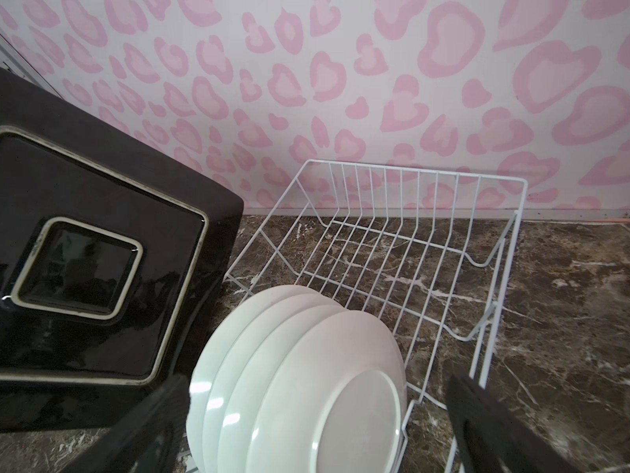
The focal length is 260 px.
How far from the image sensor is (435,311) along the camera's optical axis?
37.4 centimetres

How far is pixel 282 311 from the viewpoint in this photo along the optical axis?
0.238 metres

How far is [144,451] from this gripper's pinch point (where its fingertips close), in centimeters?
5.3

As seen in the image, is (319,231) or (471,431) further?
(319,231)

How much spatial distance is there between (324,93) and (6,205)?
0.369 m

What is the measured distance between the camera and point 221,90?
45.8 centimetres

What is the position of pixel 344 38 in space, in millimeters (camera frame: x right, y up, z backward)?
(38, 240, -344)

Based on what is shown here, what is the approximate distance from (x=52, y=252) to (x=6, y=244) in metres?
0.020

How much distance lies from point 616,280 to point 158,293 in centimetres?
51.3

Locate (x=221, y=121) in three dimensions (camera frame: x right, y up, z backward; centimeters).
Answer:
(-18.1, 20.6, -50.8)

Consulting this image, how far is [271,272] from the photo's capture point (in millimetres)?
516

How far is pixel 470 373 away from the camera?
1.044 feet

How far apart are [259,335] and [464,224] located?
0.382m

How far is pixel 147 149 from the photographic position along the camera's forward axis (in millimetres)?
212

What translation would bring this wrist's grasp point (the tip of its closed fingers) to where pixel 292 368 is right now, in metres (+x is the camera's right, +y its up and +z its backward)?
(-0.018, -0.041, -0.102)

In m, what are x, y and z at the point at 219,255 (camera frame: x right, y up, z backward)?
(-0.088, -0.016, -0.246)

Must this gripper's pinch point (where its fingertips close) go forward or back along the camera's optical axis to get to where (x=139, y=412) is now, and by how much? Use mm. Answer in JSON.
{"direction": "back", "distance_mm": 21}

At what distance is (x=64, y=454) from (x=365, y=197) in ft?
2.156

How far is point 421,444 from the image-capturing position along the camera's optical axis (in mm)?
296

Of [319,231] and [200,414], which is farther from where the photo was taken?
[319,231]

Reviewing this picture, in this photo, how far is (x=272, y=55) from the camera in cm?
38.8

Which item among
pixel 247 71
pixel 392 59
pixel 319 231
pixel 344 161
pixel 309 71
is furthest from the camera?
pixel 319 231

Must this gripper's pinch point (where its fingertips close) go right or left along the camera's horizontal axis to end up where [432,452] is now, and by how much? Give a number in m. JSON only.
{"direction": "right", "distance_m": 0.129}

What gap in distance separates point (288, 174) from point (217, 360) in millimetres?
402

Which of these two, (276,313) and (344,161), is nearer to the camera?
(276,313)

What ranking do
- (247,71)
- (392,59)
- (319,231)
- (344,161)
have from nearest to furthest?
1. (392,59)
2. (247,71)
3. (344,161)
4. (319,231)

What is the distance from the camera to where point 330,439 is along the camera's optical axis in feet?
0.632
